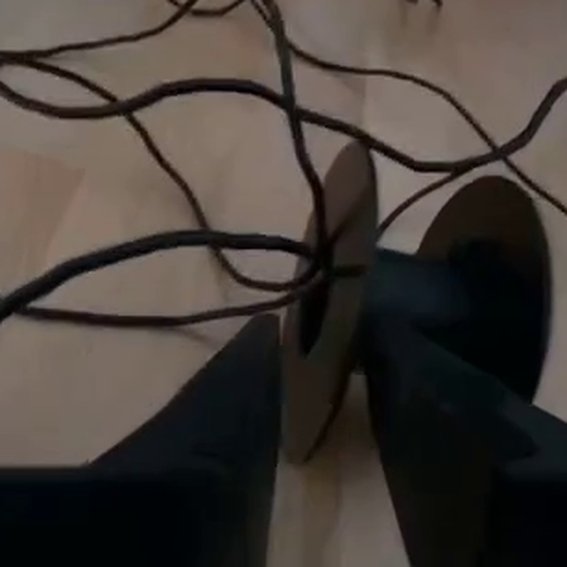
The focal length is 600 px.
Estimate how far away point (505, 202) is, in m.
0.12
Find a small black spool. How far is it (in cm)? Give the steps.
Location: (464, 289)
Endpoints: (300, 302), (549, 302)
Span in pixels = 549 - 300 = 249 px
Real span ≈ 4.9 cm
Distance from the camera = focal length · real span / span in pixels = 600 · 4.9 / 249 = 11.8 cm
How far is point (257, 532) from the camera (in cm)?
7.4
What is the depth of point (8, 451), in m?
0.13
